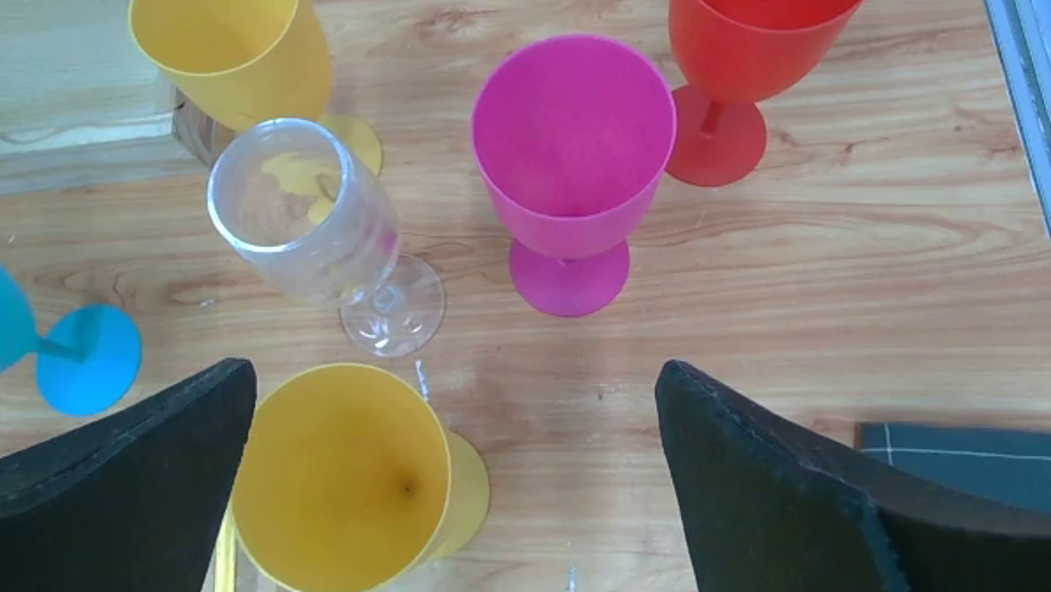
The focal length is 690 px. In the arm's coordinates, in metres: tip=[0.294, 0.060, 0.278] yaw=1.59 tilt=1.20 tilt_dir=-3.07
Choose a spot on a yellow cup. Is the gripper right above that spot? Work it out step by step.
Yellow cup: pixel (219, 11)
Where the gripper would land: (527, 469)
Gap right in the image: about -0.151 m
Gap up in the image: about 0.225 m
Image right, in the arm's axes = (cos(yaw), sin(yaw)) = (cos(1.59), sin(1.59)) = (-0.019, 1.000)
Image up, in the arm's axes = (-sin(yaw), cos(yaw)) = (-1.000, -0.019)
Move = gap right * image right + gap up * image up = -0.151 * (-0.019, 1.000) + 0.225 * (-1.000, -0.019) = (-0.222, -0.155) m
Target = tip + move = (0.294, 0.060) + (-0.222, -0.155) = (0.072, -0.095) m
Length of the move = sqrt((-0.222)^2 + (-0.155)^2) = 0.271 m
Lined up (within 0.02 m)? 0.271 >= 0.02, so no
